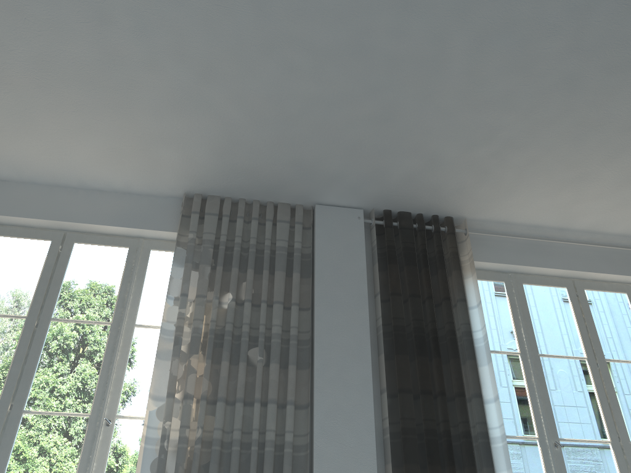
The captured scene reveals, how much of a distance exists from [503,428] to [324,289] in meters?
1.45

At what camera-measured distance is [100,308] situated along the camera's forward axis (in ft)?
12.1

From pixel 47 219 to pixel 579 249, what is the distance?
163 inches

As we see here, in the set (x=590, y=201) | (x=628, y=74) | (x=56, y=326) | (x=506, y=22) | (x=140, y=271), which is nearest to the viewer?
(x=506, y=22)

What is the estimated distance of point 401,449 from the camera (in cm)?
334

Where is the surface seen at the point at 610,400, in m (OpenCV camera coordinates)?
(2.12, 1.13, 3.92)

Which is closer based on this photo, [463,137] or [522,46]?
[522,46]

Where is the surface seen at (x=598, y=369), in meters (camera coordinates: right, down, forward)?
(2.11, 0.94, 4.07)

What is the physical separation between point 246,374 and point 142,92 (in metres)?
1.85

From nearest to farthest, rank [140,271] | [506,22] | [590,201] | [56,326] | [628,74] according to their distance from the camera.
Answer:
[506,22] < [628,74] < [56,326] < [140,271] < [590,201]

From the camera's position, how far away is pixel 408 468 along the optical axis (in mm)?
3199

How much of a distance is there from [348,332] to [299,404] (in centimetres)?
57

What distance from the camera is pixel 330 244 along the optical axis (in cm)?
400

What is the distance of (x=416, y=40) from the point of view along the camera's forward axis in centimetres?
299

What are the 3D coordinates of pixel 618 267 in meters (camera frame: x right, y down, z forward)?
(2.50, 0.20, 4.49)

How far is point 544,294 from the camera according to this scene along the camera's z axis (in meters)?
4.35

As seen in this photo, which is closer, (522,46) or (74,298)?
(522,46)

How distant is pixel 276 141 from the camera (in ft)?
11.9

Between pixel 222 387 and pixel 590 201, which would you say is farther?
pixel 590 201

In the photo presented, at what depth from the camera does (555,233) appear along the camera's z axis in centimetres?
451

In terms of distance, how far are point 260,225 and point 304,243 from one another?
0.36 meters

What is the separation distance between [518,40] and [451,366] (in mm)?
2043

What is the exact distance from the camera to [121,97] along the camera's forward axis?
131 inches
